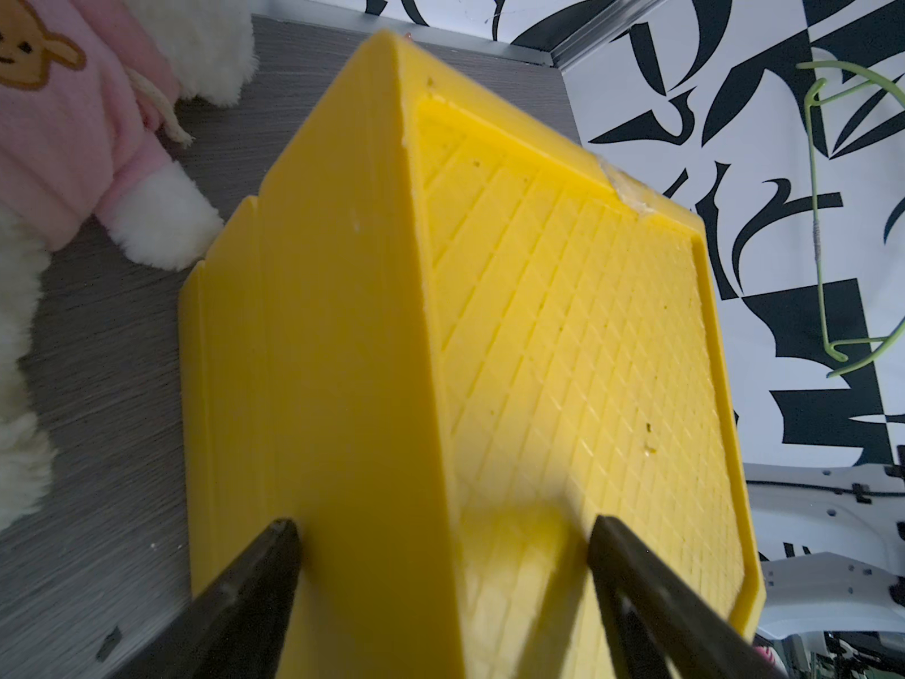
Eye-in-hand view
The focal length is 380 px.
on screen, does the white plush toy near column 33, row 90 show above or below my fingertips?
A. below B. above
B
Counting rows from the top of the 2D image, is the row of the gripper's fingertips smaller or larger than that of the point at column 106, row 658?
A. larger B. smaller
B
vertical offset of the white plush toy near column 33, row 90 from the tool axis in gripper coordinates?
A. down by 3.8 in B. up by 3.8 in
B
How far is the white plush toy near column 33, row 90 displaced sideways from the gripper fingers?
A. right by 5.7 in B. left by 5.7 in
B
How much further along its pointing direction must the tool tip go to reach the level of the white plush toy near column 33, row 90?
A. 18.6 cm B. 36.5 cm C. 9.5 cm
C
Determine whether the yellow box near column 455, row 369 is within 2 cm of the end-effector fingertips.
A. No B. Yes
A
